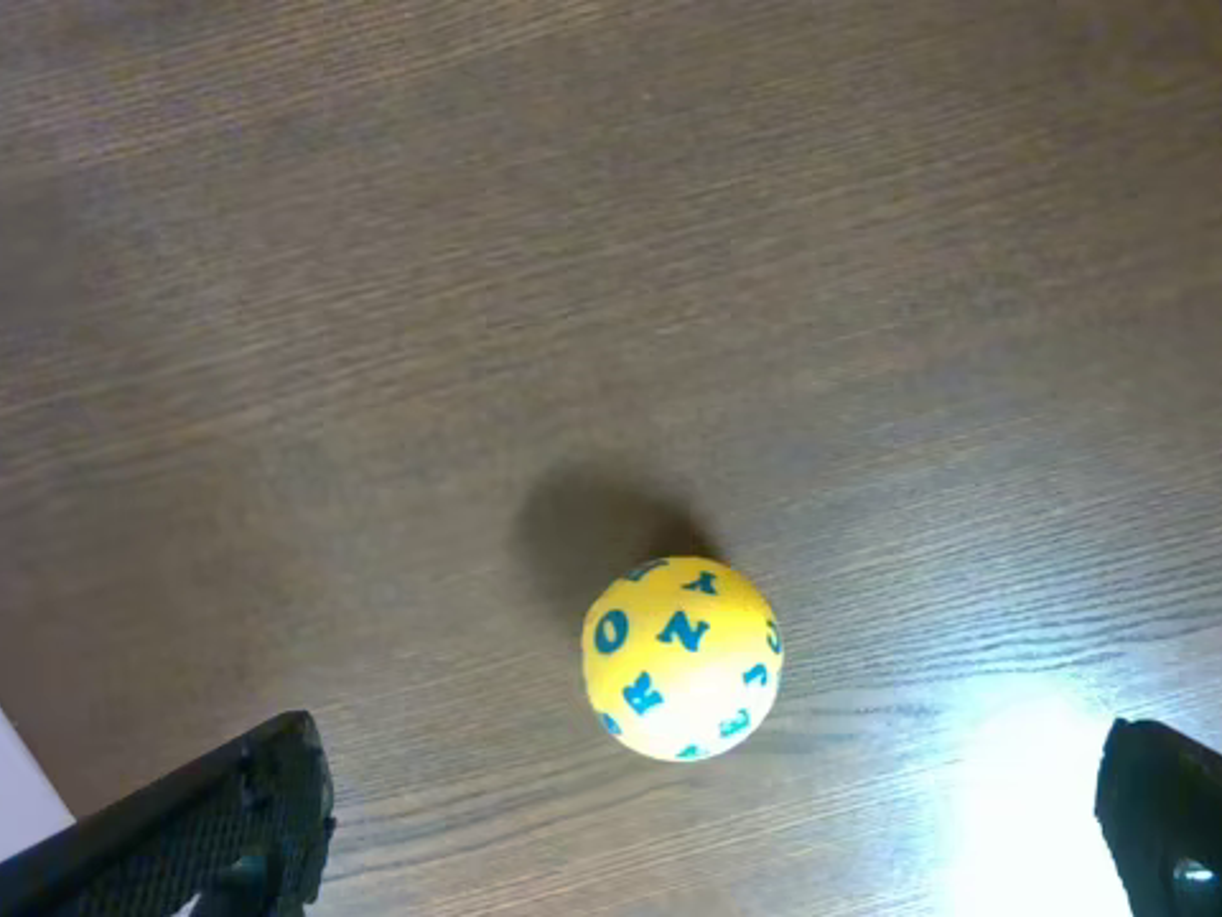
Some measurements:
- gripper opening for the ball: 6 centimetres.
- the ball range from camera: 25 centimetres.
